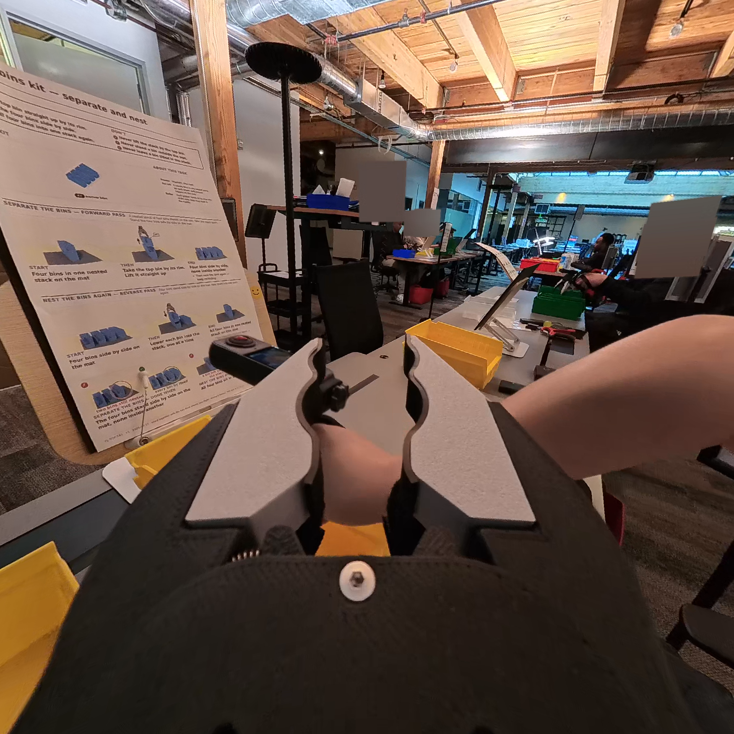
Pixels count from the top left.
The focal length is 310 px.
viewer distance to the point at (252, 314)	563 millimeters
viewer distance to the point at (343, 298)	1286 millimeters
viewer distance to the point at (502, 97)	4756 millimeters
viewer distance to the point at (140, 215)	430 millimeters
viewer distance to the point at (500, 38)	3877 millimeters
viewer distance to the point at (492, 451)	77 millimeters
